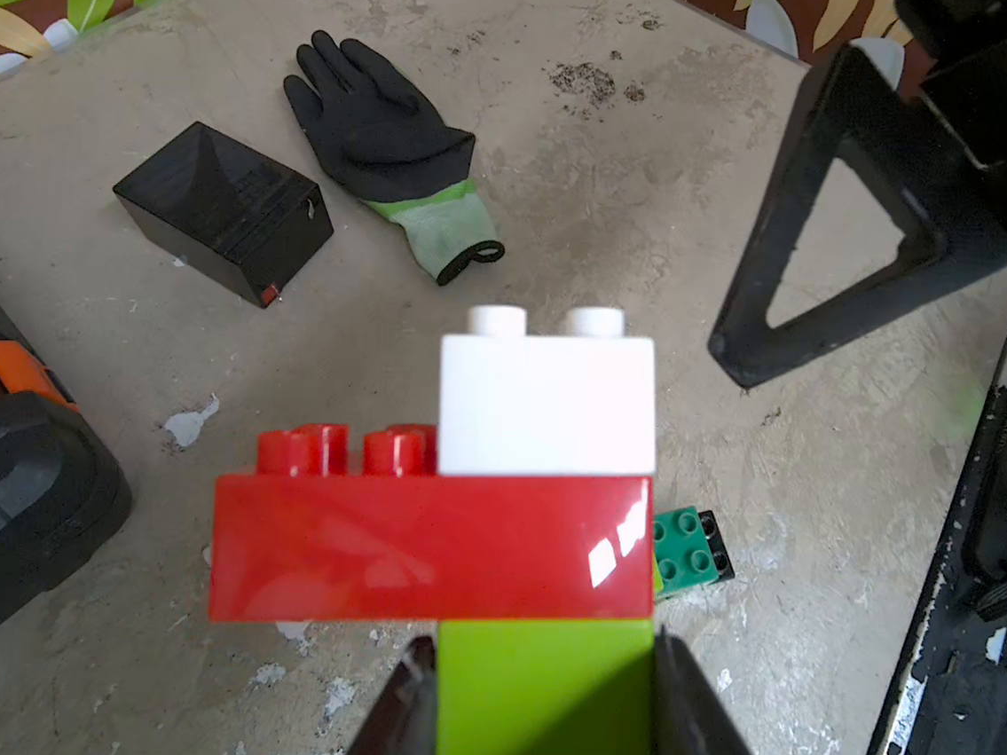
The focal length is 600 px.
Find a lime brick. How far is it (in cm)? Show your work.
Location: (544, 686)
Edges: (439, 696), (651, 694)
Size in pixels = sqrt((651 - 439)^2 + (696 - 694)^2) = 212 px
True size: about 3.0 cm
Depth = focal length * true size / size in pixels = 600 * 3.0 / 212 = 8.5 cm
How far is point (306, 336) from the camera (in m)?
0.371
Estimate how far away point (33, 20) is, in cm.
48.4
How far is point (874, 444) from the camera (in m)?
0.373
